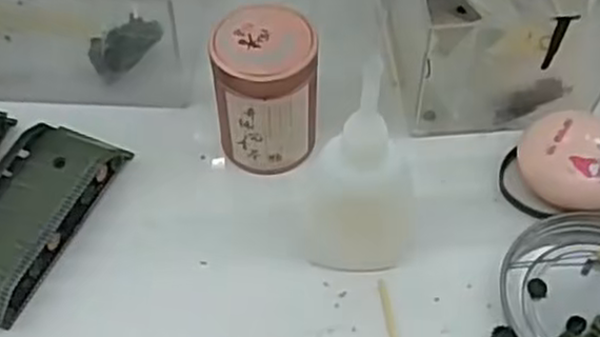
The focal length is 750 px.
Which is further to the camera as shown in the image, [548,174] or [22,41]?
[22,41]

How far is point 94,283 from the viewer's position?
1.033ft

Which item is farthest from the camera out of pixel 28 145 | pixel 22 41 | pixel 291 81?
pixel 22 41

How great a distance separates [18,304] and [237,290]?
8.9cm

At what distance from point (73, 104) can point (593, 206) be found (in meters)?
0.245

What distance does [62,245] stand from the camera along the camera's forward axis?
0.316m

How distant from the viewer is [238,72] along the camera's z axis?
300 mm

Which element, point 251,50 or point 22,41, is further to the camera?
point 22,41

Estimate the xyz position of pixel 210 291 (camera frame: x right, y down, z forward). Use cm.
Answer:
(-3.8, 5.1, 31.2)

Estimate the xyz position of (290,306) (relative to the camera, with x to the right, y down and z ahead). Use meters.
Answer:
(-0.004, 0.057, 0.309)

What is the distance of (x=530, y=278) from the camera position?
1.033ft

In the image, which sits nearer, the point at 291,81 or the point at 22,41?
the point at 291,81

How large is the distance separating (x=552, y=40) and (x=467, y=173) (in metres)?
0.068

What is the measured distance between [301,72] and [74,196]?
0.111 meters

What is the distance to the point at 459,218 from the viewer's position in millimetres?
330

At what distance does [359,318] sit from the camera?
305 mm

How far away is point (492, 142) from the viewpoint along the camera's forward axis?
1.163 feet

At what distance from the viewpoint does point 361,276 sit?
0.316 metres

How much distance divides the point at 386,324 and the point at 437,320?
20mm

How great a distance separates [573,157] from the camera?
32.2cm

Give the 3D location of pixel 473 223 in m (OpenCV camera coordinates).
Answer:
(0.075, 0.024, 0.328)

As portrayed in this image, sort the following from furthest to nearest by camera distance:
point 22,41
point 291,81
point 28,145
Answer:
point 22,41 > point 28,145 > point 291,81

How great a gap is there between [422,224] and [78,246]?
0.150m
